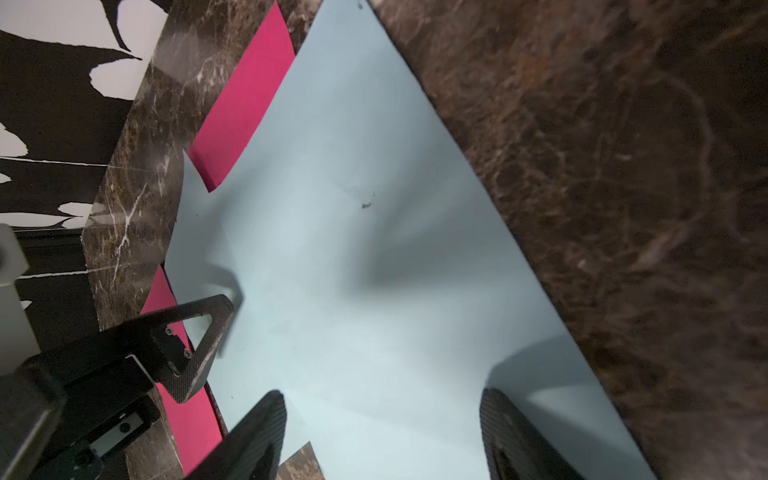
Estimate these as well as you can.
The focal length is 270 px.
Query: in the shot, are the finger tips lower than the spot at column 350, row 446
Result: No.
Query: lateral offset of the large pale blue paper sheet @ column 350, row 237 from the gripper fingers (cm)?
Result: That's 1.5 cm left.
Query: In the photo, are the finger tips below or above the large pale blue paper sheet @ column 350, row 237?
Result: In the photo, the finger tips are below the large pale blue paper sheet @ column 350, row 237.
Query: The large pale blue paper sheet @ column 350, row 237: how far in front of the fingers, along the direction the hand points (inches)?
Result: About 2.0 in.
